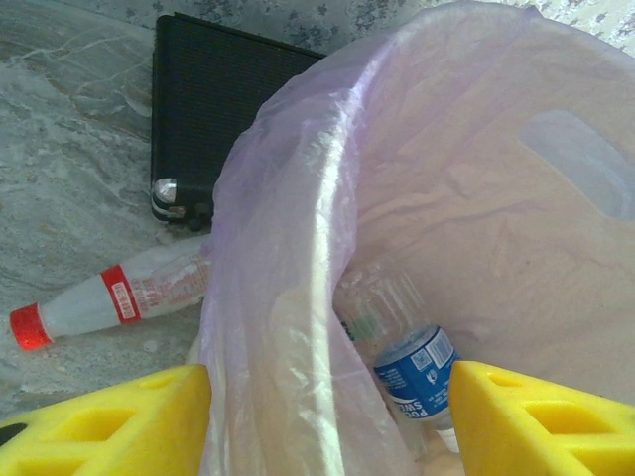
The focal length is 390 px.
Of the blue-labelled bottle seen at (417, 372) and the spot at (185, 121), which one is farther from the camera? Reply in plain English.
That's the spot at (185, 121).
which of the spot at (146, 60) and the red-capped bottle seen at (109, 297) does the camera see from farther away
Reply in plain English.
The spot at (146, 60) is further.
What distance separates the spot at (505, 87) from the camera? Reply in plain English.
It's about 18.4 cm away.
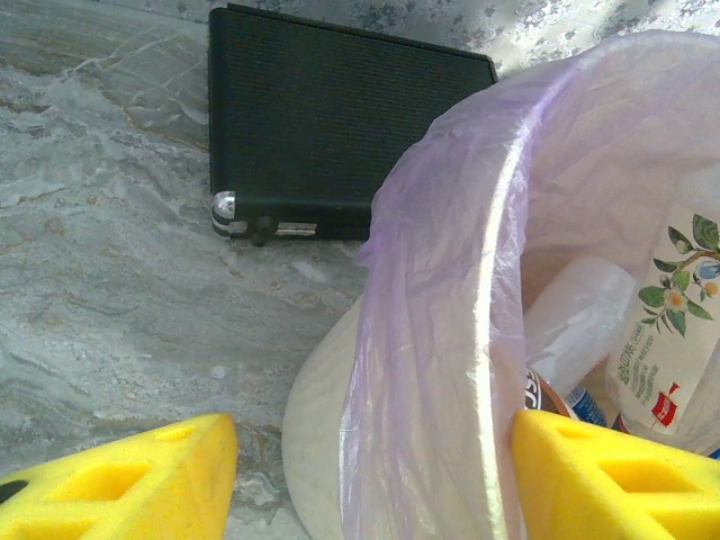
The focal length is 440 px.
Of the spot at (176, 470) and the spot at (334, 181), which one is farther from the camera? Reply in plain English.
That's the spot at (334, 181).
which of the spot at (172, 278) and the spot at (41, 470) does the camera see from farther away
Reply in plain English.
The spot at (172, 278) is further.
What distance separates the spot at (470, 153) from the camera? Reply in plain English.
It's about 10.8 cm away.
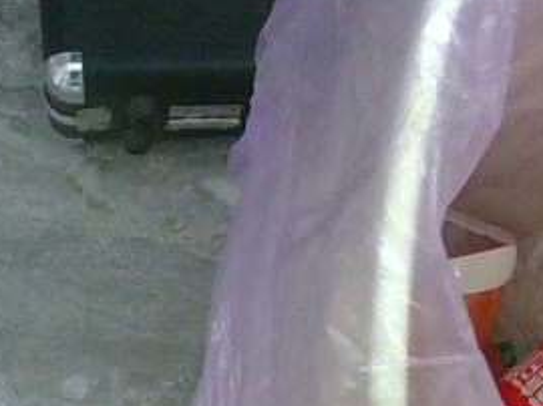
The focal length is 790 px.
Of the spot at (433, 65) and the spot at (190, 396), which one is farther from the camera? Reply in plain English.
That's the spot at (190, 396).
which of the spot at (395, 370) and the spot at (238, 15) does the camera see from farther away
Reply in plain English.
The spot at (238, 15) is further.
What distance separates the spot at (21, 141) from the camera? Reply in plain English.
It's about 36.6 cm away.
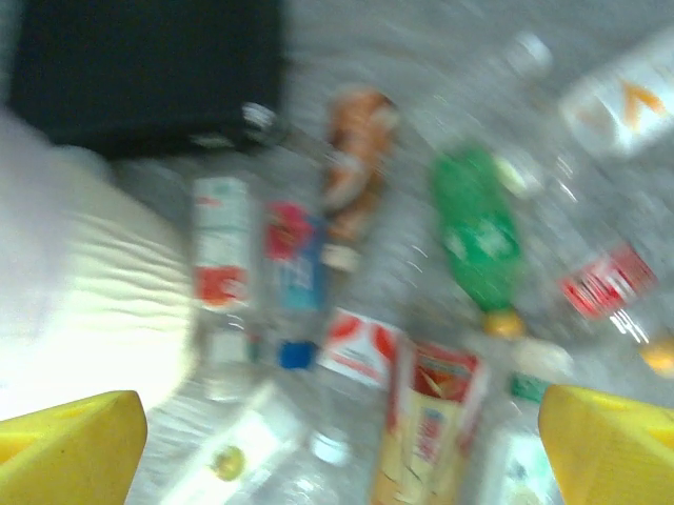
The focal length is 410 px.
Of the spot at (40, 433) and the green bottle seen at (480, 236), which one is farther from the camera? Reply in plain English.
That's the green bottle seen at (480, 236).
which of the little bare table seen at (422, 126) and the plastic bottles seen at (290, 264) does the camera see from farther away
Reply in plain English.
The little bare table is further.
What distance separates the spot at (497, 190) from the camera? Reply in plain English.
It's about 34.6 cm away.
